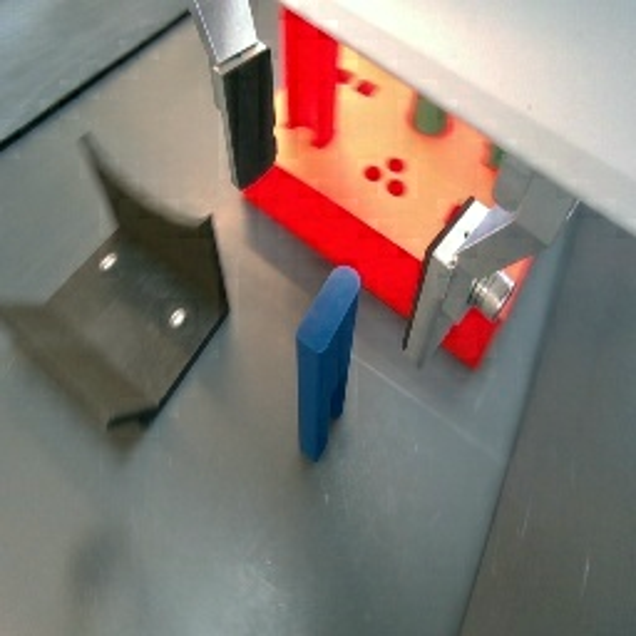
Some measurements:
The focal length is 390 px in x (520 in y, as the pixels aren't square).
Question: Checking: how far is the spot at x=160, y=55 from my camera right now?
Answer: 46.5 cm

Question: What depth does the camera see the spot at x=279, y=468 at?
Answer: 24.6 cm

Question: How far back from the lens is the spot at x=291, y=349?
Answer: 28.5 cm

